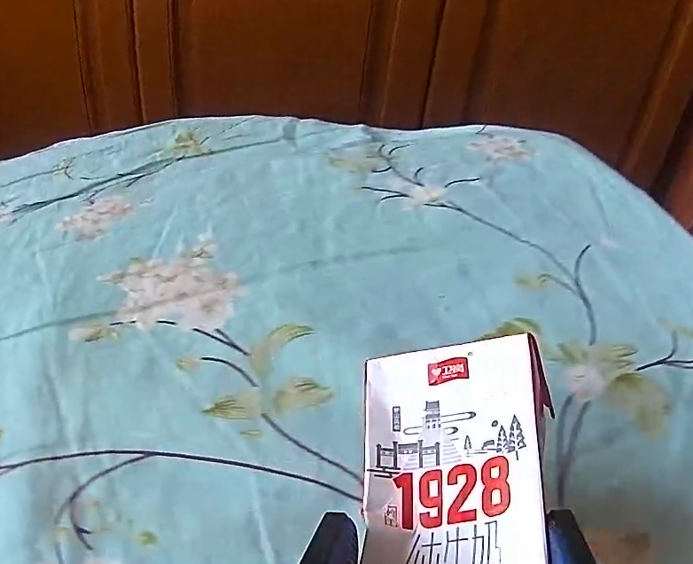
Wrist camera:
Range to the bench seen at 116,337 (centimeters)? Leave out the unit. 22.5
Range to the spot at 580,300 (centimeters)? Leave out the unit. 25.2
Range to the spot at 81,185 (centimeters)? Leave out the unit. 42.9
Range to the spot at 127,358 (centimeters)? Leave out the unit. 21.6
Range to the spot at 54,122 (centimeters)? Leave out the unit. 81.7
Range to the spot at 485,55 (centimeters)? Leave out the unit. 77.6
